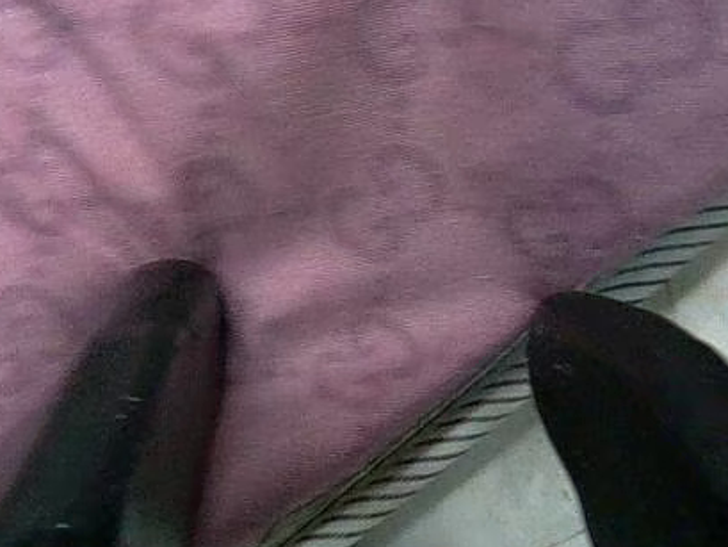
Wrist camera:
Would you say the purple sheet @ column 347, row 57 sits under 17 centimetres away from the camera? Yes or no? Yes
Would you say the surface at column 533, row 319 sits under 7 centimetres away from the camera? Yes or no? No
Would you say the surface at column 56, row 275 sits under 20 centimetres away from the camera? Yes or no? Yes
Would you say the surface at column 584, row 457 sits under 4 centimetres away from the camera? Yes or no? No
